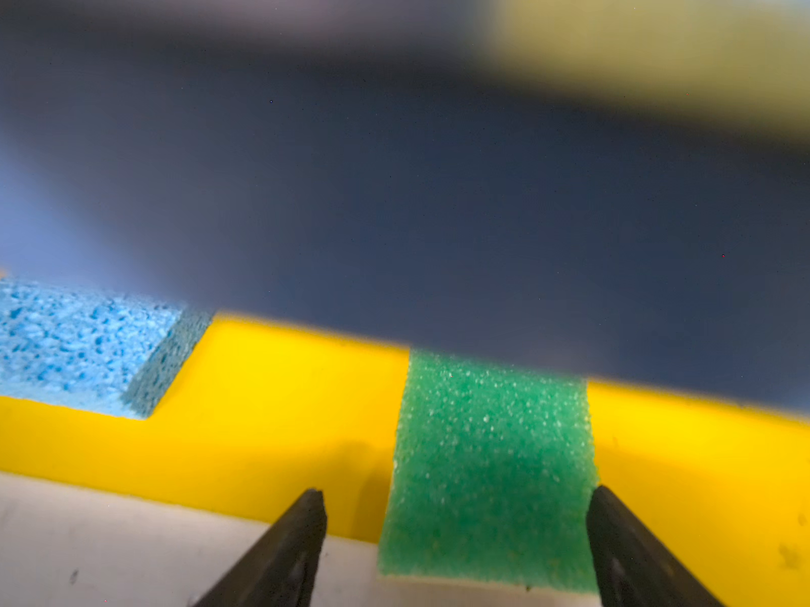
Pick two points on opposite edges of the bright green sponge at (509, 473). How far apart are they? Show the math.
Actual size ≈ 6.4 cm
Edge pixels: (393, 462), (598, 482)
Size in pixels = √((598 − 393)² + (482 − 462)²) = 206 px
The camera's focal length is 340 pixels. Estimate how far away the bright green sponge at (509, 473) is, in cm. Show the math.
Depth = focal length × actual size / size in pixels = 340 × 6.4 / 206 = 10.6 cm
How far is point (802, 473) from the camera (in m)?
0.136
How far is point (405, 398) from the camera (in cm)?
11.7
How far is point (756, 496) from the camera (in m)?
0.129
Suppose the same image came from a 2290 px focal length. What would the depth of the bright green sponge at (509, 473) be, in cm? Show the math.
Depth = focal length × actual size / size in pixels = 2290 × 6.4 / 206 = 71.1 cm
